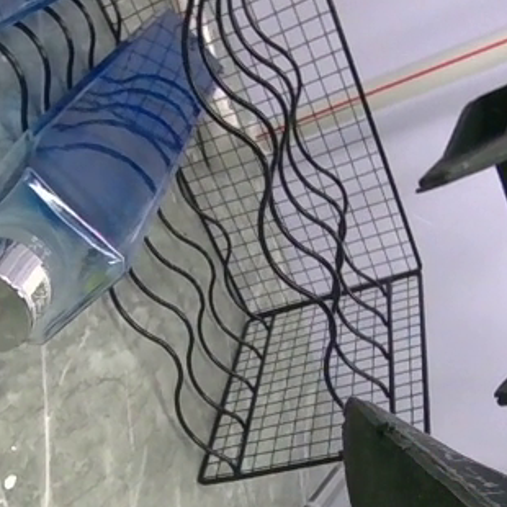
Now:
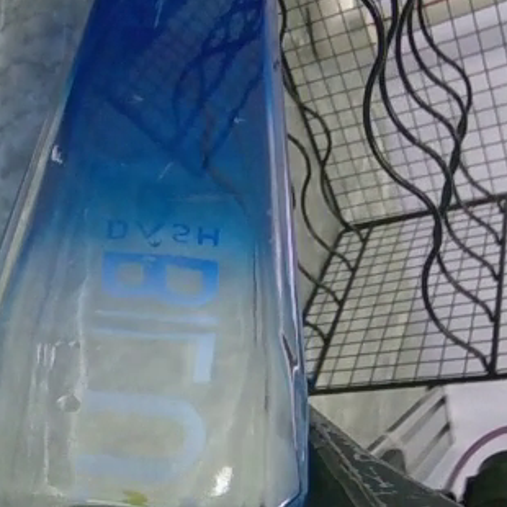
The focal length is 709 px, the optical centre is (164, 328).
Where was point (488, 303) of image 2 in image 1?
[382, 380]
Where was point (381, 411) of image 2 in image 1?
[301, 485]
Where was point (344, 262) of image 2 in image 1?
[253, 350]
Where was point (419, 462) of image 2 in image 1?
out of view
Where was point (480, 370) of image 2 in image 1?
hidden
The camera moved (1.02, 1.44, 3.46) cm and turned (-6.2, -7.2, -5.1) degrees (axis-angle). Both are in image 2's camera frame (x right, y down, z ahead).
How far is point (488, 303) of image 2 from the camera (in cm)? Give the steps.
Same point in image 1: (382, 380)
Lens distortion: small
With the camera's turn undone = (382, 380) rotated by (6.2, 7.2, 5.1) degrees = (481, 328)
Disparity in y = 328 - 303 = 25 px
Pixels from centre = 328 - 328 = 0 px
Depth = (focal length · move down - pixels from centre · move ahead) / disparity = (709 · 1.44 - 0 · 3.46) / 25 = (1020.96 - 0) / 25 = 1020.96 / 25 = 40.8 cm
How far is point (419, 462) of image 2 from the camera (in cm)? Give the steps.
Same point in image 1: out of view, so can't triangulate
Depth by eye ≈ 67.2 cm
